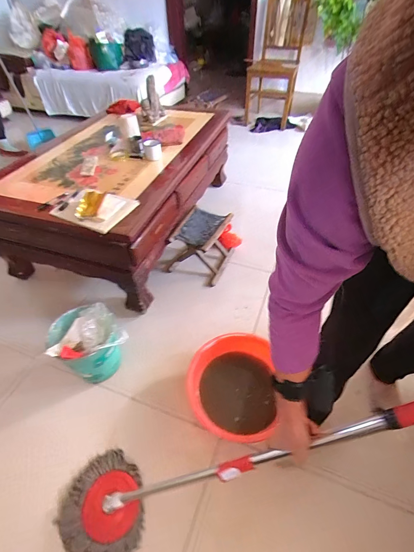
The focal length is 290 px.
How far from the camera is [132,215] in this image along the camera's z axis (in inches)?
42.39

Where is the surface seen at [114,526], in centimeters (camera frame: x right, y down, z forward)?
(-26.0, 70.7, 81.3)

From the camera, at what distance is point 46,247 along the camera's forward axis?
123.6 cm

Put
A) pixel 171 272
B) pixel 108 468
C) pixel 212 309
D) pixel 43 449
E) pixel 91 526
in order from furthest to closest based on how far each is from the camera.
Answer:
1. pixel 171 272
2. pixel 212 309
3. pixel 43 449
4. pixel 108 468
5. pixel 91 526

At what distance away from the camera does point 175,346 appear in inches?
50.05

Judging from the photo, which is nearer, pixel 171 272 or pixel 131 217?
pixel 131 217

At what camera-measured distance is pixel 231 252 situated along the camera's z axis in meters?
1.61

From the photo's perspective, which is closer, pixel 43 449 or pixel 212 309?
pixel 43 449

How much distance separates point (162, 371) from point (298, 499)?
0.73 metres

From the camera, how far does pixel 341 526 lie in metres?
1.09

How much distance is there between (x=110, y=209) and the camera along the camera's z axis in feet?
3.56

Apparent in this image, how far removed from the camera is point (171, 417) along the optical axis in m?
1.02

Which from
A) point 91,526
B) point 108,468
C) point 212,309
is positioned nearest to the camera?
point 91,526

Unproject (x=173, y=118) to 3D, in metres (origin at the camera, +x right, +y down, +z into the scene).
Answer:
(-0.217, -1.009, 1.849)

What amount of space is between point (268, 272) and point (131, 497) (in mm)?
1080

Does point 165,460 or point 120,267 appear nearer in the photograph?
point 165,460

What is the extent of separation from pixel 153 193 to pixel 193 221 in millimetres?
302

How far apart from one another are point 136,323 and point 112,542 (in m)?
0.72

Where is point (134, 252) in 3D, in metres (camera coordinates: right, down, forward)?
(-0.280, -0.090, 1.112)

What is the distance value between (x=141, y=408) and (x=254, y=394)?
41.0 cm

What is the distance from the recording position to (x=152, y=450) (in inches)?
37.79

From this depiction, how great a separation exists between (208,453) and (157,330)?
530 millimetres

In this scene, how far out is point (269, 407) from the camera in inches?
39.35
